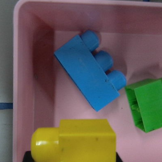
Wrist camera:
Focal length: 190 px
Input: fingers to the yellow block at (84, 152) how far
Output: 4 cm
